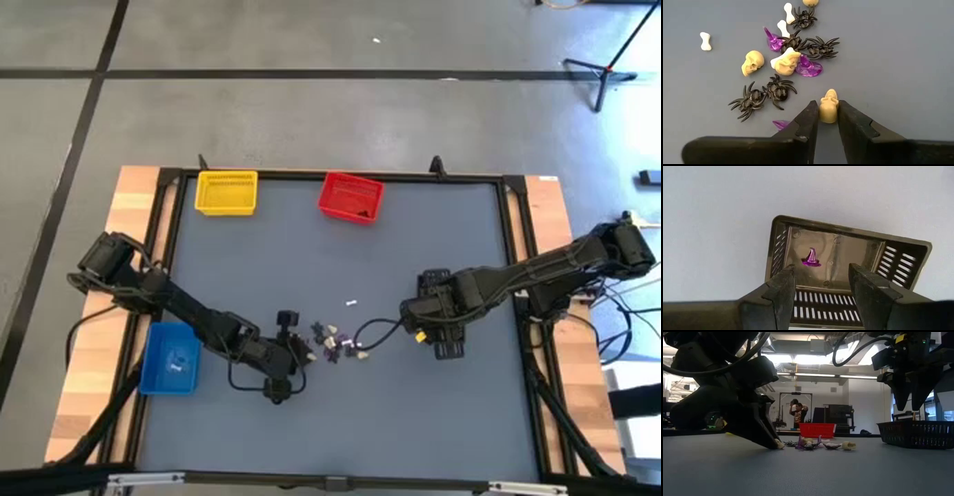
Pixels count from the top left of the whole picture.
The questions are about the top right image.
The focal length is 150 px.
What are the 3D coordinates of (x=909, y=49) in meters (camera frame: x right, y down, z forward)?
(0.077, -0.026, 0.113)

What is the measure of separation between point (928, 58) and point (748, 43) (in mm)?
160

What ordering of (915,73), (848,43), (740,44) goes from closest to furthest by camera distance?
(915,73)
(848,43)
(740,44)

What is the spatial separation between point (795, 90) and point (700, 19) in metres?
0.17

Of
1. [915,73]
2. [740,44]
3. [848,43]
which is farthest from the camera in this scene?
[740,44]

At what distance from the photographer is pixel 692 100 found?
5.59 inches

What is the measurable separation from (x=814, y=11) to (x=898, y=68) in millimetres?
94

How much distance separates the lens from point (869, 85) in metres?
0.11

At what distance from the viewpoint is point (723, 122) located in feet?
0.41

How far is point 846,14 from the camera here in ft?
0.45

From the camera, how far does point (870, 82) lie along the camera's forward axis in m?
0.11

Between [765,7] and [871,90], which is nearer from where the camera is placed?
[871,90]

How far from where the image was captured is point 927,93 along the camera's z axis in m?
0.10

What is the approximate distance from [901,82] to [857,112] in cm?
4.8

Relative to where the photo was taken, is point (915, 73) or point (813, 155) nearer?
point (813, 155)

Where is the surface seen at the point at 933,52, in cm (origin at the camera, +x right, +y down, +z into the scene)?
(9.2, -2.3, 10.8)

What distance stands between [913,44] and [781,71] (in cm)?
10.5

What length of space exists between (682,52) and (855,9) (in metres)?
0.20

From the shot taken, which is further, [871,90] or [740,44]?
[740,44]

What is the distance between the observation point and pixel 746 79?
0.448ft

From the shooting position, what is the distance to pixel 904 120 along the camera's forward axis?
9.7 cm

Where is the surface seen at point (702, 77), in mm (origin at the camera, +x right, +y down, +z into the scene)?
(-110, -6, 150)

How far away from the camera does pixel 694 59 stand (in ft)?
0.53
